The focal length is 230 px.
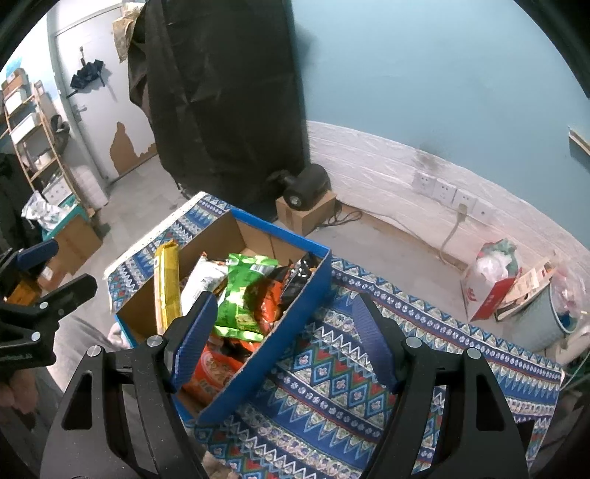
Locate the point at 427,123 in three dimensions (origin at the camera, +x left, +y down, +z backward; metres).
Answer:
(-0.457, -0.372, -0.561)

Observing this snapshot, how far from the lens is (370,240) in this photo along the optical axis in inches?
37.18

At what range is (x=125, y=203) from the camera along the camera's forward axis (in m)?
1.519

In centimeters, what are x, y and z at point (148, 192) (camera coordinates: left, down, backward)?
(110.0, -36.8, -156.5)

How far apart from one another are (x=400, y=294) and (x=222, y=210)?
47.4cm

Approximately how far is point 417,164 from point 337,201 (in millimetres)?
470

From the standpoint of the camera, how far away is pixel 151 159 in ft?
6.787

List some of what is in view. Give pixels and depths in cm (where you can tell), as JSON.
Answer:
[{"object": "bin", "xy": [536, 322]}, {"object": "orange bag", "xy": [214, 372], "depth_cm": 24.6}, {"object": "blue patterned cloth", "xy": [332, 372], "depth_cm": 29.2}, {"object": "long yellow packet", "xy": [166, 284], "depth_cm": 30.1}, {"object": "green bag", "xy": [243, 295], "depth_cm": 28.8}]

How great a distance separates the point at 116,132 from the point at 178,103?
76.89 inches

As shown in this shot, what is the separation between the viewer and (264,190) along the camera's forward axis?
94.8 centimetres

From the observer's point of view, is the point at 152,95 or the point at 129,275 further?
the point at 152,95

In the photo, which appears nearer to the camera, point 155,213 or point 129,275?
point 129,275

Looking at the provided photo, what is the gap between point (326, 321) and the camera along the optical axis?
1.151 ft

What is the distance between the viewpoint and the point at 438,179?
65.1 centimetres

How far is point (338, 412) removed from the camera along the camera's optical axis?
9.96 inches

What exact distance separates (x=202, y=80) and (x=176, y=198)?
3.408 feet

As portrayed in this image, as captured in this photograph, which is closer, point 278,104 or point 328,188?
point 278,104

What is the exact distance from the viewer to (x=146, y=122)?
189.1 centimetres
